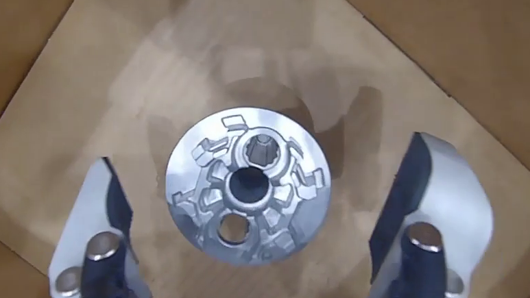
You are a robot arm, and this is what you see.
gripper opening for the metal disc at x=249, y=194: 6.0 centimeters
